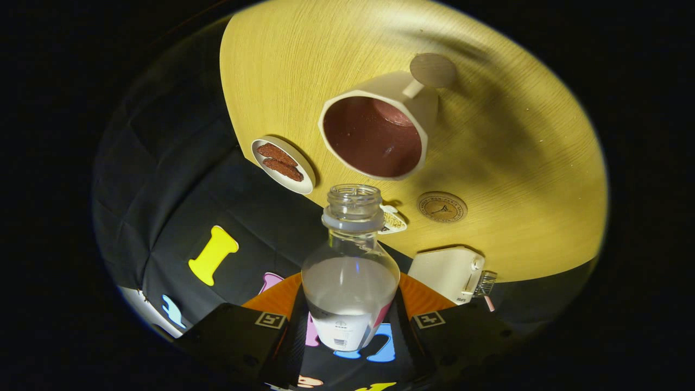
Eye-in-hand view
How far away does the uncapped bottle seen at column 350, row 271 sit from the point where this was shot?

I'd say 87 mm.

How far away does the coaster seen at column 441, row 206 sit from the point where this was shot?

I'd say 280 mm.

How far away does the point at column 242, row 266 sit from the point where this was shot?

I'd say 546 mm.

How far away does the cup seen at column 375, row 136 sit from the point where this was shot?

I'd say 165 mm.

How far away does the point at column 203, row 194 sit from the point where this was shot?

I'd say 628 mm.

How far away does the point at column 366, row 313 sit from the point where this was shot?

I'd say 81 mm.

